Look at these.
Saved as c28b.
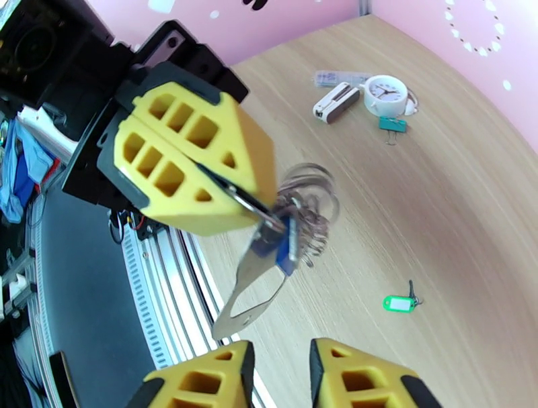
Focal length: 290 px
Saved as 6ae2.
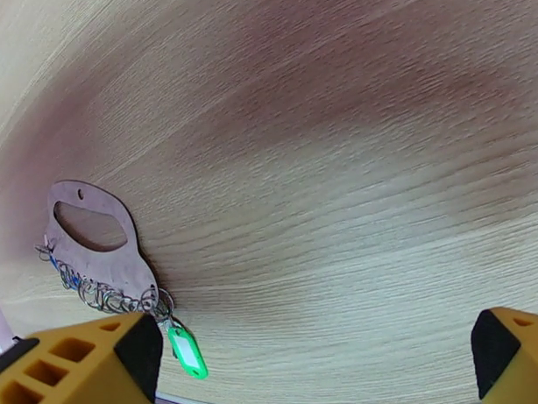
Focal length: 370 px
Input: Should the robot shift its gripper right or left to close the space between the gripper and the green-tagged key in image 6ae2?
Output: Left
